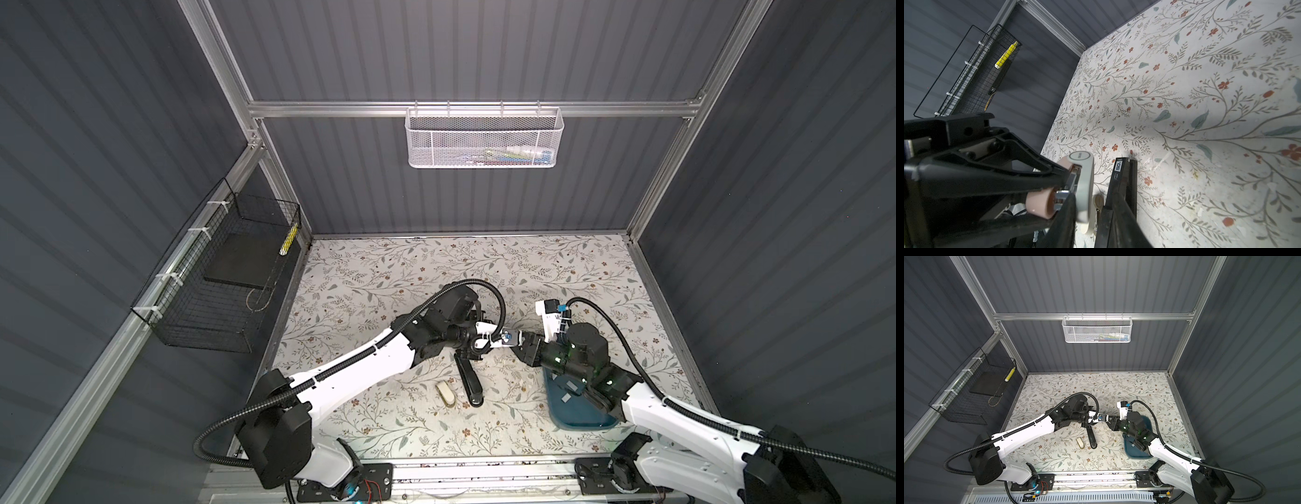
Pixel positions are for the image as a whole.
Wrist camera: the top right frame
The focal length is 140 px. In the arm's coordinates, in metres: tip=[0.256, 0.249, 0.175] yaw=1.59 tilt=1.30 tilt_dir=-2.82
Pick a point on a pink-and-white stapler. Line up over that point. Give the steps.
Pink-and-white stapler: pixel (1085, 182)
Where the gripper would land: (1093, 199)
Gap right in the picture ≈ -0.005 m
Gap up in the picture ≈ 0.010 m
Picture right, in the arm's axes = (cos(yaw), sin(yaw)) = (cos(1.59), sin(1.59)) = (-0.019, 1.000)
Picture up, in the arm's axes = (-sin(yaw), cos(yaw)) = (-1.000, -0.019)
Move = gap right × picture right + gap up × picture up = -0.005 × (-0.019, 1.000) + 0.010 × (-1.000, -0.019) = (-0.010, -0.005) m
Goal = tip + move = (0.256, 0.249) + (-0.010, -0.005) = (0.246, 0.244) m
Length of the move = √((-0.010)² + (-0.005)²) = 0.011 m
Lined up to begin with (within 0.02 m)? 0.011 < 0.02, so yes
